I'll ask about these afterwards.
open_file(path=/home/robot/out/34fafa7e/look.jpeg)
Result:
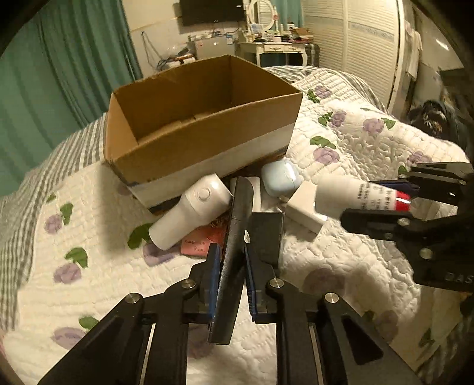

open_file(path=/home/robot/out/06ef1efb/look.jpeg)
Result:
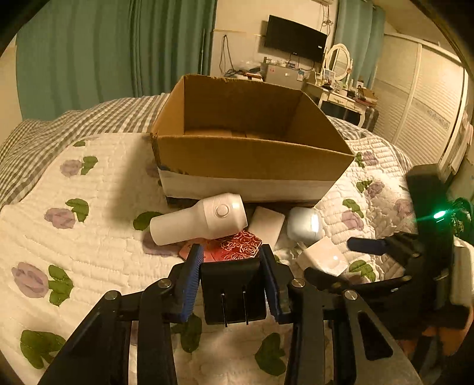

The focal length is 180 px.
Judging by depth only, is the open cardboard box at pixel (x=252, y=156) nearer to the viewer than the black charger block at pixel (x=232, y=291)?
No.

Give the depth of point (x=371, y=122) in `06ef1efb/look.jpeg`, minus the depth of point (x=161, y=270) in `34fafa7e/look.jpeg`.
144.6cm.

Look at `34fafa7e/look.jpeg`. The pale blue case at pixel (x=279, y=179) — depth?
22.2cm.

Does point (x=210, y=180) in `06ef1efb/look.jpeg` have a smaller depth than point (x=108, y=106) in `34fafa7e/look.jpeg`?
Yes.

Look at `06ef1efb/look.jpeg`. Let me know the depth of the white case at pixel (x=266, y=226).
21.5cm.

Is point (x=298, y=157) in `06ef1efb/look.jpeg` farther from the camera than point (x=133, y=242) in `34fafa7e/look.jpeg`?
No.

